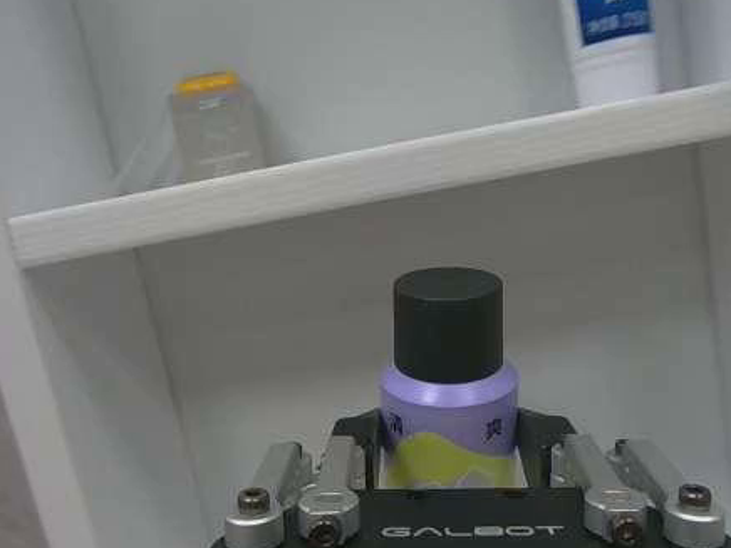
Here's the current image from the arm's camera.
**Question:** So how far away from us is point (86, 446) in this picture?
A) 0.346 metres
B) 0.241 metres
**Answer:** B

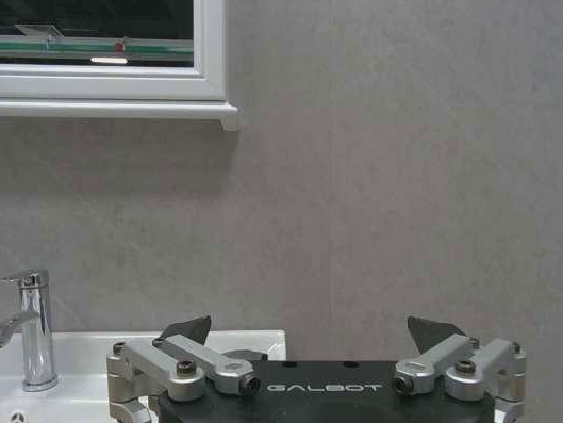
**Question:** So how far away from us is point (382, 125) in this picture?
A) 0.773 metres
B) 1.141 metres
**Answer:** A

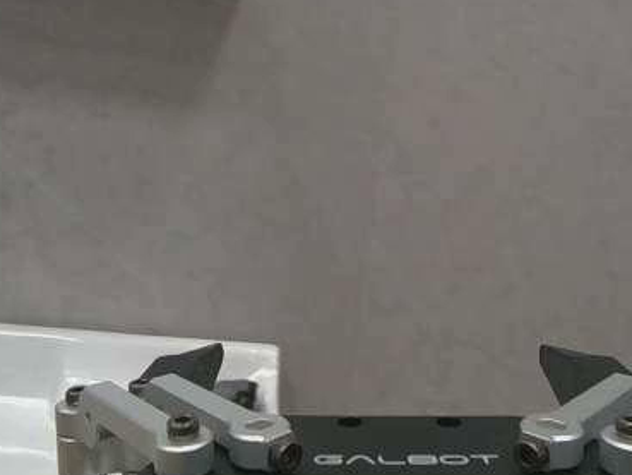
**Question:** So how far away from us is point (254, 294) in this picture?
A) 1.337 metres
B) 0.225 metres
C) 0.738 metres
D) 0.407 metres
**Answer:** C

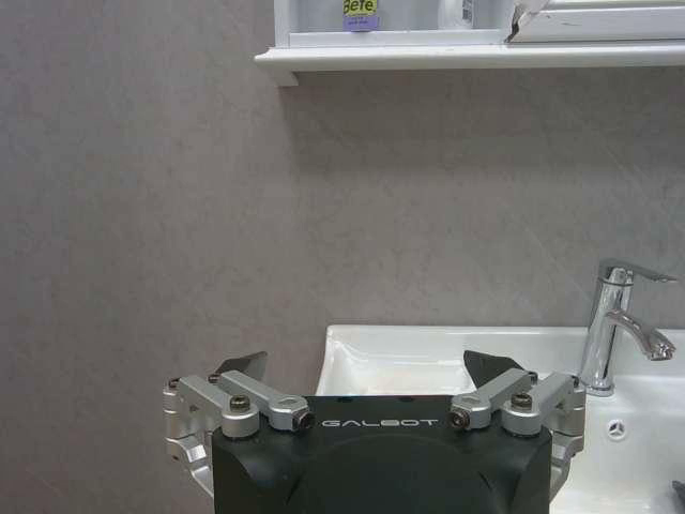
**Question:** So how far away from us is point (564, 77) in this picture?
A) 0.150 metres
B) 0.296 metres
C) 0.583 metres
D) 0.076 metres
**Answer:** C

